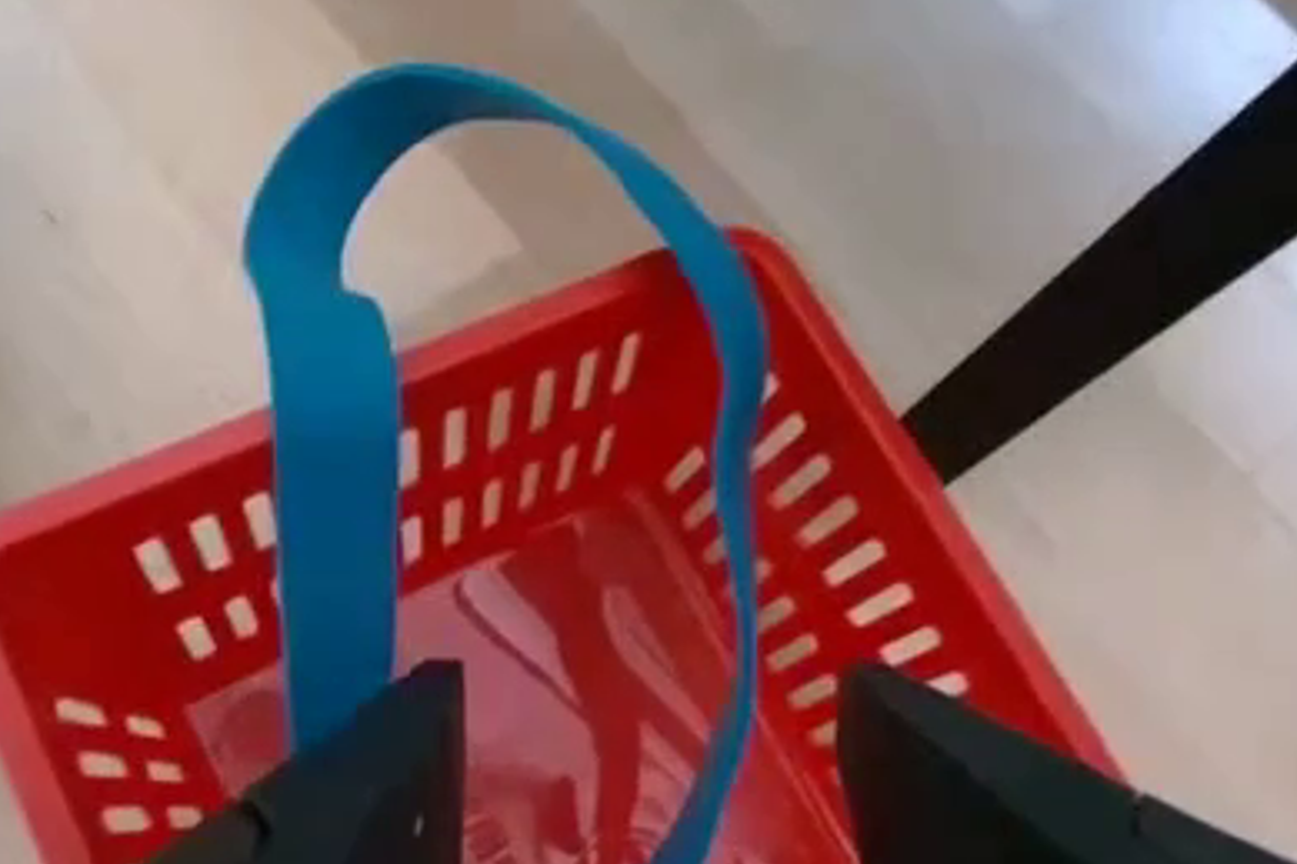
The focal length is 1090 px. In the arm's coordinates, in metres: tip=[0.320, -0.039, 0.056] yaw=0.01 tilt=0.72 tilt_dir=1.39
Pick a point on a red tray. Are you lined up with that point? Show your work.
Red tray: at (605, 765)
Going straight down, the gripper lands at: (553, 791)
Error right in the image ~ 0.008 m
Error up in the image ~ 0.005 m
Image right, in the arm's axes = (cos(yaw), sin(yaw)) = (cos(0.01), sin(0.01)) = (1.000, 0.010)
Image up, in the arm's axes = (-sin(yaw), cos(yaw)) = (-0.010, 1.000)
Move = error right * image right + error up * image up = 0.008 * (1.000, 0.010) + 0.005 * (-0.010, 1.000) = (0.008, 0.005) m
Goal = tip + move = (0.320, -0.039) + (0.008, 0.005) = (0.328, -0.034) m
Length of the move = sqrt(0.008**2 + 0.005**2) = 0.009 m
Lined up (within 0.02 m)? 0.009 < 0.02, so yes
